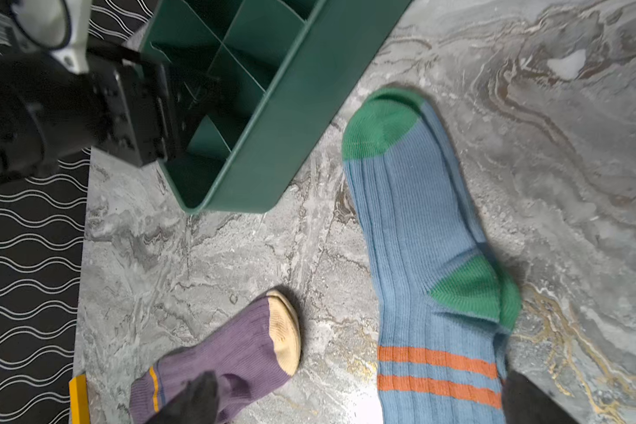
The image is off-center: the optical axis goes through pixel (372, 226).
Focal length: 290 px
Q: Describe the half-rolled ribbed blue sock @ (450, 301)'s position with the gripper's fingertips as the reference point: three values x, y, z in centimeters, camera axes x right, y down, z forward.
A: [6.4, 0.1, 11.5]
